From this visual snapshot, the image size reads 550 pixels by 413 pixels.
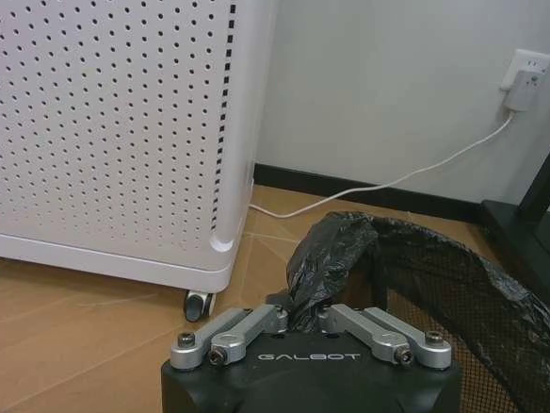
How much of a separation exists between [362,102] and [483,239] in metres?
0.476

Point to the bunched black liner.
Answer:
(329, 253)

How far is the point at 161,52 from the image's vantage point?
15.55 inches

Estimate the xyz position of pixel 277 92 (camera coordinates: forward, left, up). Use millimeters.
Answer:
(898, -6, 273)

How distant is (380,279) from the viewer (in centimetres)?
27.1

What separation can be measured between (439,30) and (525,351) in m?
0.764

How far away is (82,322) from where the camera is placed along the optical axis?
21.33 inches

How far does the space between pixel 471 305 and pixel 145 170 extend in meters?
0.381

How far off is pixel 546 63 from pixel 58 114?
37.32 inches

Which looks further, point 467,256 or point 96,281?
point 96,281

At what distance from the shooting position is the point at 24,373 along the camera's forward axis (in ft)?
1.520

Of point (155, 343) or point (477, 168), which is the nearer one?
point (155, 343)

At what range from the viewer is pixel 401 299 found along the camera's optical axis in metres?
0.276

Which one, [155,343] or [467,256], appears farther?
[155,343]

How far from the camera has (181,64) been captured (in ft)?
1.307

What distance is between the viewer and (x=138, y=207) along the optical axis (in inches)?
19.35

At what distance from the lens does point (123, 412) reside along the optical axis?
44.1 centimetres

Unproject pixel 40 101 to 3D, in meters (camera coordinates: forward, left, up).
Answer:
(0.431, 0.272, 0.121)
